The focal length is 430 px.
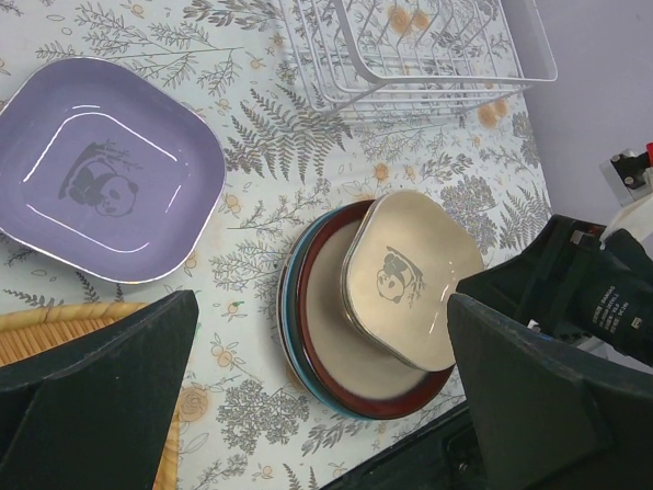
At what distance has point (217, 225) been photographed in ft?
1.208

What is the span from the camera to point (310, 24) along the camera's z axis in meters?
0.460

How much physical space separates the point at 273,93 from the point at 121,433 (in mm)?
376

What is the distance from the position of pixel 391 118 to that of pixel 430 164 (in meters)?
0.075

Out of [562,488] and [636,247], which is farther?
[636,247]

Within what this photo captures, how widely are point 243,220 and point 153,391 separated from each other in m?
0.277

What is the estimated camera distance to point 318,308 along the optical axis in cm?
37.5

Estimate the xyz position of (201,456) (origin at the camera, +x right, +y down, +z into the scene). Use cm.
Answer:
(-9.8, 16.5, 33.1)

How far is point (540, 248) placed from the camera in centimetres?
33.1

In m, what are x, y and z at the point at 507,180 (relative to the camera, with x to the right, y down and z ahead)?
(0.260, -0.093, 0.616)

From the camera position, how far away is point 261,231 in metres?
0.390

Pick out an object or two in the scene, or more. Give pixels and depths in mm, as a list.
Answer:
- lilac dish [98,170]: 323 mm
- rack [421,38]: 558 mm

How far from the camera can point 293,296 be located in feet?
1.170

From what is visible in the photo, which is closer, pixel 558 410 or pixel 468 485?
pixel 558 410

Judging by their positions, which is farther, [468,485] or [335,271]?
[468,485]

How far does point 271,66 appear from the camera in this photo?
42.3 cm

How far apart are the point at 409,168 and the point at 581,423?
456mm

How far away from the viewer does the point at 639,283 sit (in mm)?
288
